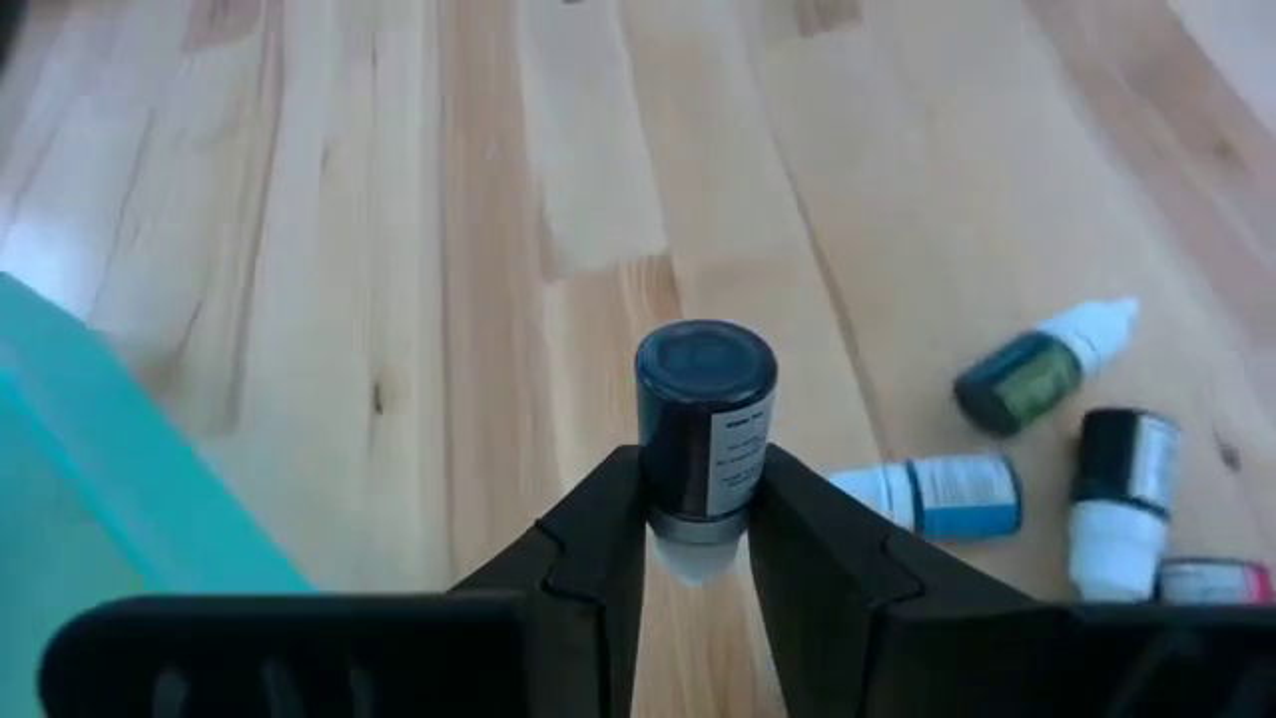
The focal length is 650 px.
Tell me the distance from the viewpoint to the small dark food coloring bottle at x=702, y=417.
8.2 cm
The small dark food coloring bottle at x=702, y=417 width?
1.7 cm
